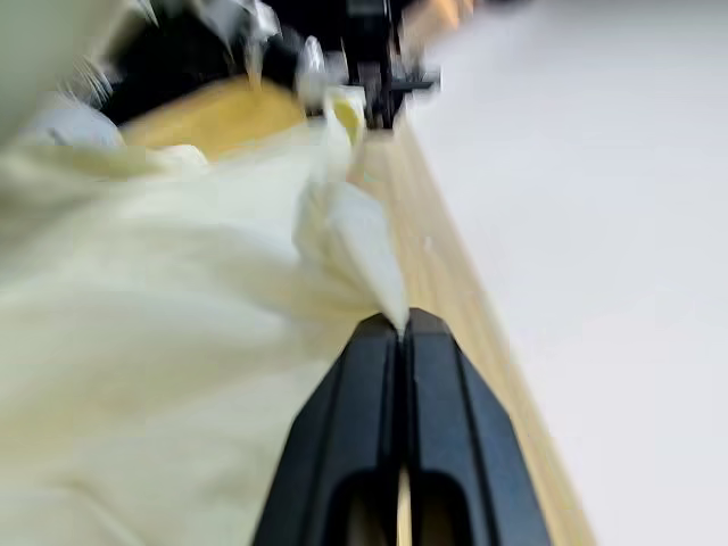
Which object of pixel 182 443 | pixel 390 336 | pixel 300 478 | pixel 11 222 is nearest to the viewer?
pixel 300 478

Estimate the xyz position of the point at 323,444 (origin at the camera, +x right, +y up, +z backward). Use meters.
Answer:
(-0.008, -0.025, -0.057)

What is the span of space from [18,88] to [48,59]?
0.117ft

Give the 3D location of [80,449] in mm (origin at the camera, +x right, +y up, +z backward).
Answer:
(-130, -70, -152)

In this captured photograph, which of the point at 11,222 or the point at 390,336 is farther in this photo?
the point at 11,222

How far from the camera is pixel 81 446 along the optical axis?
153mm

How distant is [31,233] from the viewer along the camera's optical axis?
23.1 cm

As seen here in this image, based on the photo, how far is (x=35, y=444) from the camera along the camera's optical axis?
5.88 inches

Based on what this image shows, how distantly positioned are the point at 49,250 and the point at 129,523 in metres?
0.172

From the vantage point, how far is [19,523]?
0.138 meters

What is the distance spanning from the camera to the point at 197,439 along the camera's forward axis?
147 millimetres

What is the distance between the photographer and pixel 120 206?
0.845 feet

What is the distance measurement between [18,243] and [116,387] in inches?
5.82

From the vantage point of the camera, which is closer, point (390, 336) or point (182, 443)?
point (390, 336)

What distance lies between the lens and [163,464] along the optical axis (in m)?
0.148

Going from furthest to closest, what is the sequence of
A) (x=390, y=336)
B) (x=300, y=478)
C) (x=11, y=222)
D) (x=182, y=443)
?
(x=11, y=222) → (x=182, y=443) → (x=390, y=336) → (x=300, y=478)

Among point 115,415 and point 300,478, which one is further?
point 115,415

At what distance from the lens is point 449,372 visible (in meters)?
0.064

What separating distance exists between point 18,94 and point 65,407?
219 mm

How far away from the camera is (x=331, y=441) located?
0.057m

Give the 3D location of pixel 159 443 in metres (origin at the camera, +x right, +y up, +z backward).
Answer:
(-0.093, -0.065, -0.150)

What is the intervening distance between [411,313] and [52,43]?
29.4cm
